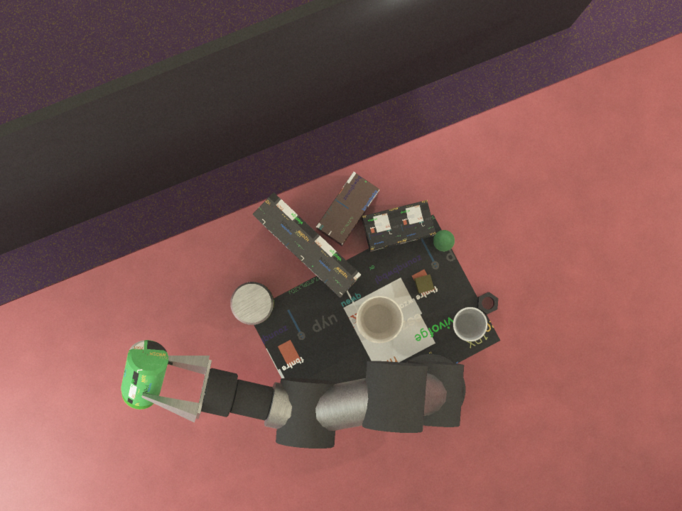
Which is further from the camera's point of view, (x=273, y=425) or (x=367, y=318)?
(x=367, y=318)

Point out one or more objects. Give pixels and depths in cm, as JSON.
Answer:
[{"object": "box", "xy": [398, 226], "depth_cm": 215.3}, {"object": "ball", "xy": [444, 240], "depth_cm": 218.2}]

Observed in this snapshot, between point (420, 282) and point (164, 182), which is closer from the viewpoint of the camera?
point (420, 282)

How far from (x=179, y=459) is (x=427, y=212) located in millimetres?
694

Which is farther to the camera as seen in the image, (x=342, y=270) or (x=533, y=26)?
(x=533, y=26)

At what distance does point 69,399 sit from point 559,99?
1.152 metres

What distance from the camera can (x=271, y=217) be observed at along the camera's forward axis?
1.946 metres

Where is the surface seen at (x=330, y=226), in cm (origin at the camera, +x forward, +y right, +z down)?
(215.7, -2.0, -5.7)

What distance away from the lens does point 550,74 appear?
10.046 feet

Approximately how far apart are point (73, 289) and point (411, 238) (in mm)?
684

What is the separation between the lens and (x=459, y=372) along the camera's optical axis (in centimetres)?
206.6

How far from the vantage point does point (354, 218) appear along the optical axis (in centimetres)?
215.8

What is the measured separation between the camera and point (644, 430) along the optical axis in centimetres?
220.8

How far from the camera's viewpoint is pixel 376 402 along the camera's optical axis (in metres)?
1.906

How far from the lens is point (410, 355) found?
2215 millimetres

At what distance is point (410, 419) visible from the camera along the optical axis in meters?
1.901

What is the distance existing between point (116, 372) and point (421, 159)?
74.4 centimetres

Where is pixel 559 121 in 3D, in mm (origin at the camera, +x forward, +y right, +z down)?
(2236, 440, -271)
